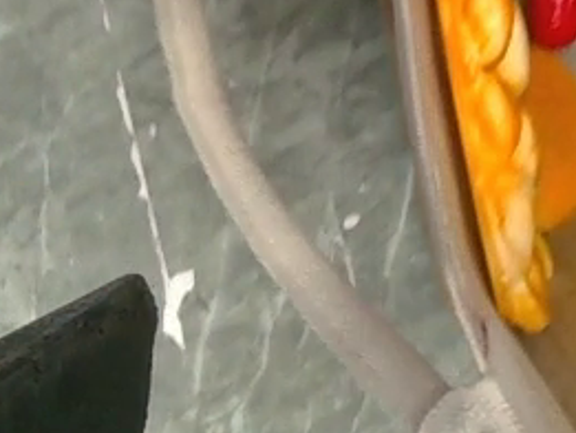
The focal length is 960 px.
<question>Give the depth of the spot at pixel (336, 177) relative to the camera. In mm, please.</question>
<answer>I'd estimate 425 mm.</answer>
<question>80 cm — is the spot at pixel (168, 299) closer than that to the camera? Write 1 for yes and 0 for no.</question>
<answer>1</answer>
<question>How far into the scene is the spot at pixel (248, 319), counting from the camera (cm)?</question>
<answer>It's about 42.1 cm away.</answer>
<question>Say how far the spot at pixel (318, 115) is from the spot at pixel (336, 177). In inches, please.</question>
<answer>I get 1.1 in.</answer>
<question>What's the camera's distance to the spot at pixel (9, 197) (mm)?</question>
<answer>Approximately 376 mm.</answer>
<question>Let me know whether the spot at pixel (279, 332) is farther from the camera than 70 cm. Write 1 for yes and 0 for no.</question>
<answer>0</answer>
